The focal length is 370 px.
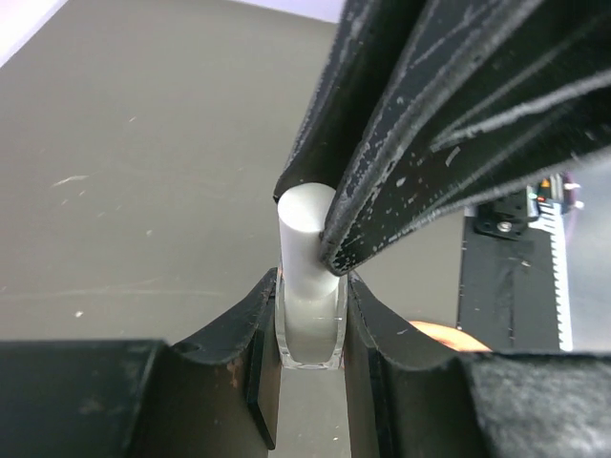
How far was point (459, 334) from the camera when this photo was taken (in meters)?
0.384

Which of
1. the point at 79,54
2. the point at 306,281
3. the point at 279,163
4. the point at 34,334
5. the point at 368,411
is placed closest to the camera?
the point at 368,411

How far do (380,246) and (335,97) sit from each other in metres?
0.034

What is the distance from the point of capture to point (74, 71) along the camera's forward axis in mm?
560

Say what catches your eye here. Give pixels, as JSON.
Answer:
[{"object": "small clear glass bottle", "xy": [310, 342]}]

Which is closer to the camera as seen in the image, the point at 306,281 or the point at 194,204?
the point at 306,281

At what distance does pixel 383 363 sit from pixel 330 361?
5.7 cm

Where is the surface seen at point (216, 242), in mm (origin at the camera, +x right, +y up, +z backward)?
(-112, -16, -444)

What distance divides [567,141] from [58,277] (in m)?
0.476

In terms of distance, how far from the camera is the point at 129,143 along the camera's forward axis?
19.79 inches

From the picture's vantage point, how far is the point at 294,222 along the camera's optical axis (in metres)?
0.083

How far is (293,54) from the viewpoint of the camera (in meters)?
0.613

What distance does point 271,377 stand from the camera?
0.102 meters

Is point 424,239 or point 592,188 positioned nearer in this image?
point 424,239

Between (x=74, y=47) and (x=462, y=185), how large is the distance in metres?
0.704

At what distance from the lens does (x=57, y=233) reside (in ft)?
1.424

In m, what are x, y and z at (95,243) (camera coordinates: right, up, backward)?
(-0.250, -0.016, -0.432)

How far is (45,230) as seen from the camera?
1.426 ft
